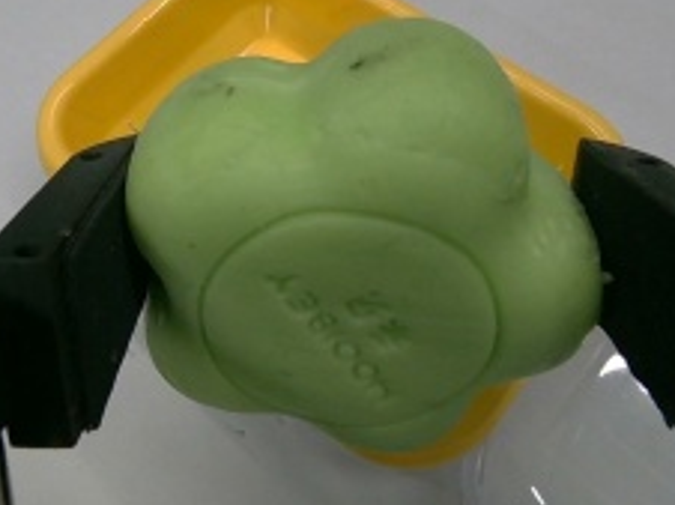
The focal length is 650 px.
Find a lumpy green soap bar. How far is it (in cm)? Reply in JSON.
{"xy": [362, 237], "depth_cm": 7.1}
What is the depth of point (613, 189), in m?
0.086
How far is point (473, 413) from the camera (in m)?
0.125
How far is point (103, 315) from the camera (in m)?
0.075
